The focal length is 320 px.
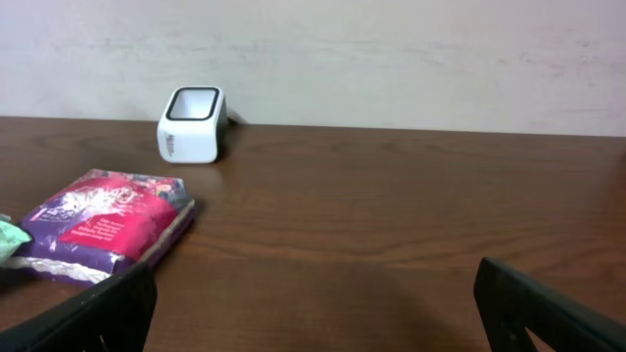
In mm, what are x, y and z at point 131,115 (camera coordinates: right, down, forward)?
(-354, -117, 625)

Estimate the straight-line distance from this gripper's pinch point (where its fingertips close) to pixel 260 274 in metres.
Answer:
0.22

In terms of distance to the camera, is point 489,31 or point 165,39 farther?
point 165,39

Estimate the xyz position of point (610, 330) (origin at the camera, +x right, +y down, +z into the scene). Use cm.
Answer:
(5.7, 2.9, 6.0)

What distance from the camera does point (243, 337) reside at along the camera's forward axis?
0.816 ft

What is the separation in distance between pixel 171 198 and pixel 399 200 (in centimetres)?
26.9

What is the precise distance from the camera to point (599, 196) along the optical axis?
421mm

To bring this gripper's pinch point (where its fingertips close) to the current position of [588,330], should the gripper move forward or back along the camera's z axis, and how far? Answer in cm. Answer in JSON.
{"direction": "back", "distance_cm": 3.4}

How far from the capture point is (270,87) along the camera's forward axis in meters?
0.58

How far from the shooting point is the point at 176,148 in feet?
1.52

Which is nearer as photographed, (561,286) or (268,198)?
(561,286)

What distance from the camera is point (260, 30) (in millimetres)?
528

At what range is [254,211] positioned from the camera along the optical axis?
1.264 ft

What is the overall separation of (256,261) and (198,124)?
23.6 cm

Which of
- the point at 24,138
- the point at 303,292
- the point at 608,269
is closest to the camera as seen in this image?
the point at 303,292

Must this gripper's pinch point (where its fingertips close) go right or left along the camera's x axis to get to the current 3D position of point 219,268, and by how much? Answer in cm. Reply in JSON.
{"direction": "left", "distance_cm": 8.8}

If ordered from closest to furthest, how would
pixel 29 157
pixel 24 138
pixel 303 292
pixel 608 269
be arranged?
pixel 303 292, pixel 608 269, pixel 29 157, pixel 24 138

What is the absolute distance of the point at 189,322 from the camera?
0.853ft

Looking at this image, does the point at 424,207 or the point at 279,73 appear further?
the point at 279,73

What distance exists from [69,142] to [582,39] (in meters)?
0.87

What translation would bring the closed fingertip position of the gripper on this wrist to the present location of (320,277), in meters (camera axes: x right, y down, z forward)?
(0.010, 0.062, 0.205)

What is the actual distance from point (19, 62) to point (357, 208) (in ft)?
2.23

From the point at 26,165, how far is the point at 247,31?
400 millimetres

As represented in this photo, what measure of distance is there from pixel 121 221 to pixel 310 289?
0.18m

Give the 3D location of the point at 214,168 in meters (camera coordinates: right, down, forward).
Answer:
(-0.142, -0.009, 0.472)

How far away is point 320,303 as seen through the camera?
276mm

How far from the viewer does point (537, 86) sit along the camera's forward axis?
545 millimetres
